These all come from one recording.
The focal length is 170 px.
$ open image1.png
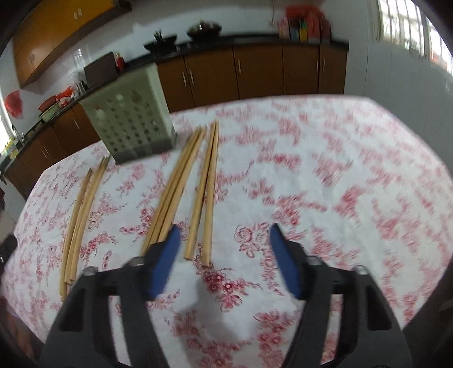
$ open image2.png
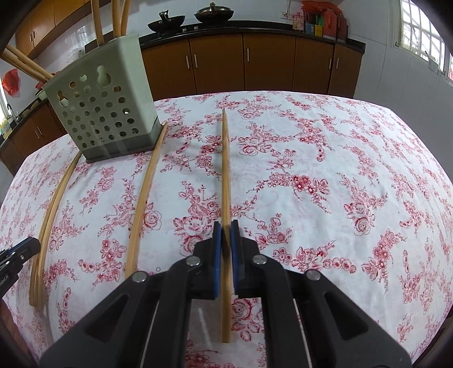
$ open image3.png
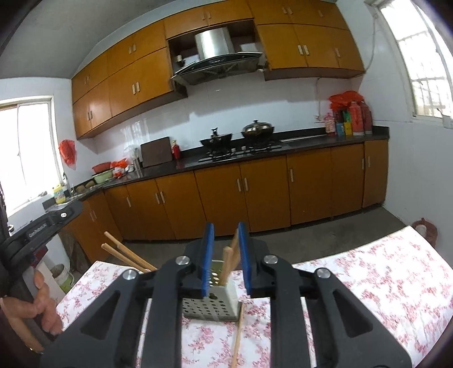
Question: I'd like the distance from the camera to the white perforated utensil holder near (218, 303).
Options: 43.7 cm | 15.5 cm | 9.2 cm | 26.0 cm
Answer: 26.0 cm

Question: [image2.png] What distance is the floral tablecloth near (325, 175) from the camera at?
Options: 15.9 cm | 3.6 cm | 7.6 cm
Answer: 15.9 cm

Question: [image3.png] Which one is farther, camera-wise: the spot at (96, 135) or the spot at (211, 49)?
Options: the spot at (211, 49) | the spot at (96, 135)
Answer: the spot at (96, 135)

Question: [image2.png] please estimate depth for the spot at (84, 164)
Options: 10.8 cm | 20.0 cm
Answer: 20.0 cm

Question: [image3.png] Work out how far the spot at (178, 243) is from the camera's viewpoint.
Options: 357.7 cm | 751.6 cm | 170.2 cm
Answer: 170.2 cm

